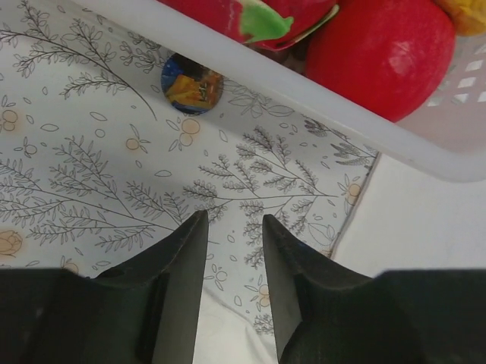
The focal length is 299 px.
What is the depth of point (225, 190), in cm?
22.1
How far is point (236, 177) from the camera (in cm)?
22.2
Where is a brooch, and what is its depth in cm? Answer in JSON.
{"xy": [191, 83], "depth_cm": 20.5}
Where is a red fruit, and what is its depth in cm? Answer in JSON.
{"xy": [380, 45], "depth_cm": 14.4}
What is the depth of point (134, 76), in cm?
20.4
